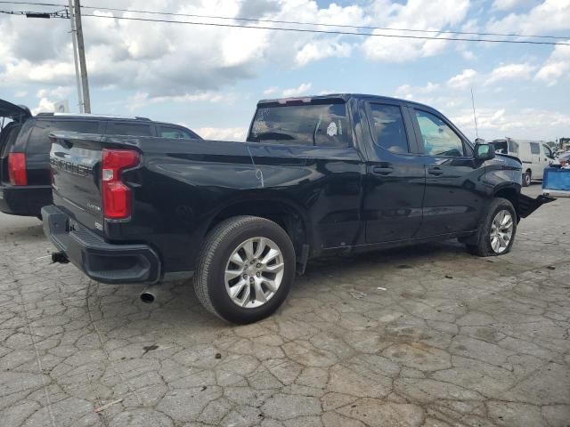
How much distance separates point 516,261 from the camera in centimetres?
572

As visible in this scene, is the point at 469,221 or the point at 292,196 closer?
the point at 292,196

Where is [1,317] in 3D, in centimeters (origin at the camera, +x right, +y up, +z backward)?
(-232, -85, -382)

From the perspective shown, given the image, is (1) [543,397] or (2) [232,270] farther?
(2) [232,270]

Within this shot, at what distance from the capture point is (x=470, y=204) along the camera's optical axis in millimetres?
5438

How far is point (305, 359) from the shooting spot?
3.05 m

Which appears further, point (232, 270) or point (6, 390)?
point (232, 270)

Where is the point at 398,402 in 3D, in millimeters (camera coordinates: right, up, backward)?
(622, -1037, -2555)

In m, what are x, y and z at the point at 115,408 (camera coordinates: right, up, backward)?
(-0.91, -1.05, -2.50)

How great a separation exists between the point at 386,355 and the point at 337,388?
0.57 metres

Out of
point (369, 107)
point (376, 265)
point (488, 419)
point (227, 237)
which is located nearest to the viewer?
point (488, 419)

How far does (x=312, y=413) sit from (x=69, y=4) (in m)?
19.2

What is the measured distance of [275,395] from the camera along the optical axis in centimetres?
263

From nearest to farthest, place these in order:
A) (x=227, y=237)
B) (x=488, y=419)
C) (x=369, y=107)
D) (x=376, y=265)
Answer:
(x=488, y=419)
(x=227, y=237)
(x=369, y=107)
(x=376, y=265)

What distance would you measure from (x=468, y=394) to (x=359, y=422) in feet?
2.34

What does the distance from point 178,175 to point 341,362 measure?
5.39 feet

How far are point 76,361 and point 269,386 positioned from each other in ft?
4.31

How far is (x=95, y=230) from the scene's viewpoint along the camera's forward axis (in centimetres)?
327

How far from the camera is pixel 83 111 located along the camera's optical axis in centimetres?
1750

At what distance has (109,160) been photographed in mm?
2984

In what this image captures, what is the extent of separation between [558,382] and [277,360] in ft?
5.59

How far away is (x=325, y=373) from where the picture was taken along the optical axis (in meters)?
2.88

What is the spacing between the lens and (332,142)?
14.3ft
